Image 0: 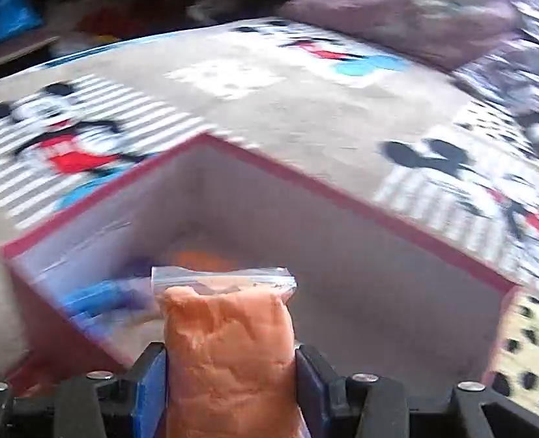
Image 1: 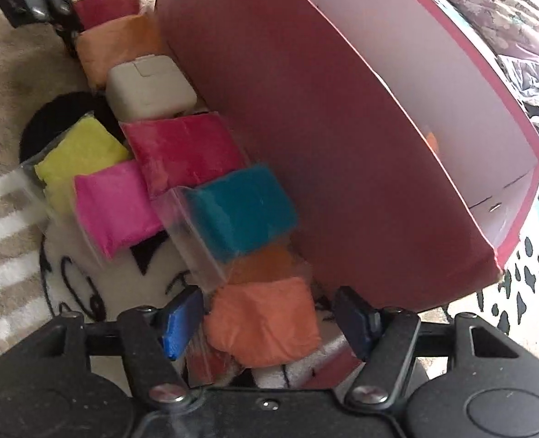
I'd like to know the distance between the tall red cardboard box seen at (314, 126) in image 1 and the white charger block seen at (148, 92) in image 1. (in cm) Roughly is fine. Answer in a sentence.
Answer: The estimated distance from the white charger block seen at (148, 92) in image 1 to the tall red cardboard box seen at (314, 126) in image 1 is 9 centimeters.
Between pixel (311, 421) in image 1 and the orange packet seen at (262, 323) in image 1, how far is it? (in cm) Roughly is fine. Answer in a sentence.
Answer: The actual distance between the orange packet seen at (262, 323) in image 1 and pixel (311, 421) in image 1 is close to 8 centimeters.
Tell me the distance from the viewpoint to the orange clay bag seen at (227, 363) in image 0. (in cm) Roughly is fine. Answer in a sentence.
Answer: The orange clay bag seen at (227, 363) in image 0 is at a depth of 13 centimeters.
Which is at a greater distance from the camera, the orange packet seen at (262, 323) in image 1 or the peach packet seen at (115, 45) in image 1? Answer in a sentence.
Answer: In terms of distance to the camera, between the orange packet seen at (262, 323) in image 1 and the peach packet seen at (115, 45) in image 1 the larger belongs to the peach packet.
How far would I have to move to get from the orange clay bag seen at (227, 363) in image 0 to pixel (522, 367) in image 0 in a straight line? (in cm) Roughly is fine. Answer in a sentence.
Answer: Taking depth into account, the orange clay bag seen at (227, 363) in image 0 and pixel (522, 367) in image 0 are 35 centimeters apart.
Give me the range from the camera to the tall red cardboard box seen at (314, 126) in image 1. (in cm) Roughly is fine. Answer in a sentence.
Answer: The tall red cardboard box seen at (314, 126) in image 1 sits 15 centimeters from the camera.
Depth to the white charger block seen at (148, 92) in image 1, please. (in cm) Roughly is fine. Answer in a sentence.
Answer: The white charger block seen at (148, 92) in image 1 appears at a camera distance of 17 centimeters.
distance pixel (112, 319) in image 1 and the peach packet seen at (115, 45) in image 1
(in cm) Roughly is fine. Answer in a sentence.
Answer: A straight line from pixel (112, 319) in image 1 to the peach packet seen at (115, 45) in image 1 would be 16 centimeters long.
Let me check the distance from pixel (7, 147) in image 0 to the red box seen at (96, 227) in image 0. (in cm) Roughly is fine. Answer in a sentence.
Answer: The actual distance between pixel (7, 147) in image 0 and the red box seen at (96, 227) in image 0 is close to 29 centimeters.
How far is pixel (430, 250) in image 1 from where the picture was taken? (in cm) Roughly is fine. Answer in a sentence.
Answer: The picture puts pixel (430, 250) in image 1 at a depth of 13 centimeters.
